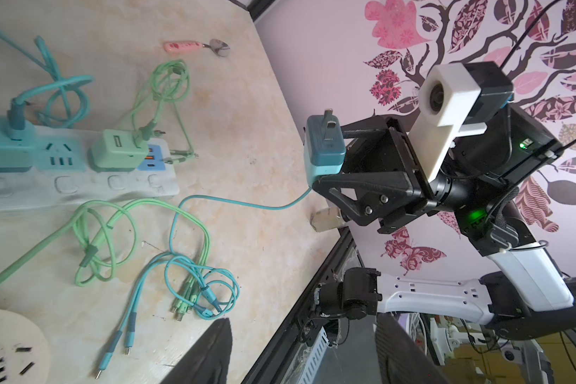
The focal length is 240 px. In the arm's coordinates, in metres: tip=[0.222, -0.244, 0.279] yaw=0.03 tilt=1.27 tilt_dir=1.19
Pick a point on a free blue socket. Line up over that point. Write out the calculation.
Free blue socket: pixel (57, 157)
Where the gripper would land: (86, 354)
Error right in the image ≈ -0.099 m
Error up in the image ≈ 0.150 m
Image right, in the arm's axes = (cos(yaw), sin(yaw)) = (cos(0.03), sin(0.03)) = (1.000, 0.030)
Image up, in the arm's axes = (-sin(yaw), cos(yaw)) = (-0.030, 1.000)
Move = error right × image right + error up × image up = -0.099 × (1.000, 0.030) + 0.150 × (-0.030, 1.000) = (-0.104, 0.147) m
Target = tip + move = (0.222, -0.244) + (-0.104, 0.147) = (0.118, -0.097) m
Distance to move = √((-0.104)² + 0.147²) = 0.180 m
Already lined up (within 0.02 m)? 0.180 ≥ 0.02, so no
